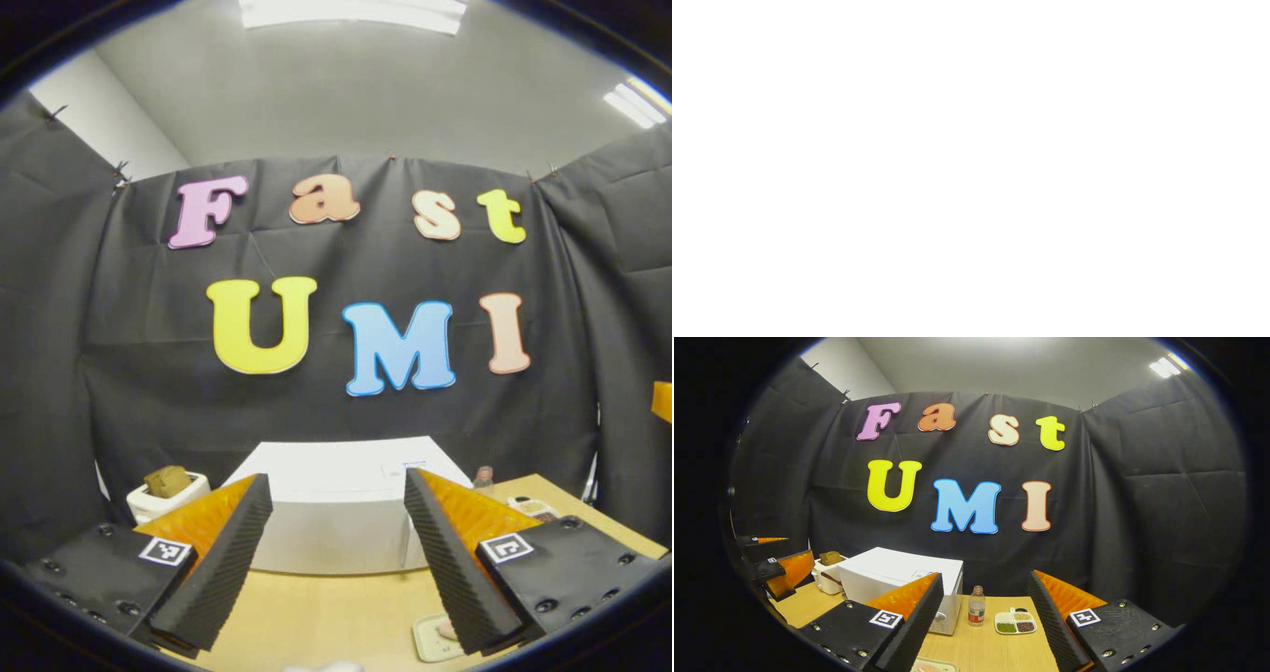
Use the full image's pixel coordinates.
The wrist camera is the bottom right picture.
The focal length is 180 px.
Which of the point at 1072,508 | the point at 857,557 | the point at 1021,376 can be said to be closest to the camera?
the point at 857,557

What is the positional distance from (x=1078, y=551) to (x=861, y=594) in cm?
108.8

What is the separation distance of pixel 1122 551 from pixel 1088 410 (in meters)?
1.115

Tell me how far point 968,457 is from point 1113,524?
0.872 m

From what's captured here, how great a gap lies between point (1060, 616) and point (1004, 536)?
83.3cm

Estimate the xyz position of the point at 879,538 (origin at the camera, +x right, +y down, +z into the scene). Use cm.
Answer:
(-53.2, 22.5, 88.2)

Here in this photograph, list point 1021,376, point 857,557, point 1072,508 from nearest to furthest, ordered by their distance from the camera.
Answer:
point 857,557 → point 1072,508 → point 1021,376

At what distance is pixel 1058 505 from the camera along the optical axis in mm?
904

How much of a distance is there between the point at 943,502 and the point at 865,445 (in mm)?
682

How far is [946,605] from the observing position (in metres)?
0.417

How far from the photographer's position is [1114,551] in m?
0.598

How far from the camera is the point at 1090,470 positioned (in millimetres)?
873

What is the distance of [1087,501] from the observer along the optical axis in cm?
86.5

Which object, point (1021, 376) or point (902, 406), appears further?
point (1021, 376)

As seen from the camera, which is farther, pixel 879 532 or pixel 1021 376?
pixel 1021 376

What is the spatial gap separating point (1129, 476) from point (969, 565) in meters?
0.968

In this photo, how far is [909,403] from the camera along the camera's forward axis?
954mm

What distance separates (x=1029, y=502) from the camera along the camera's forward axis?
902 millimetres

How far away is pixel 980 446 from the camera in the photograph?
3.091 feet

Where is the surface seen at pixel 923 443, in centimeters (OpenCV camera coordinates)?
(-28.8, -40.0, 93.5)

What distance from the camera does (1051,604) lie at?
0.280 feet

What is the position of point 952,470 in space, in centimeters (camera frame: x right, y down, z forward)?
(-11.1, -21.0, 92.5)
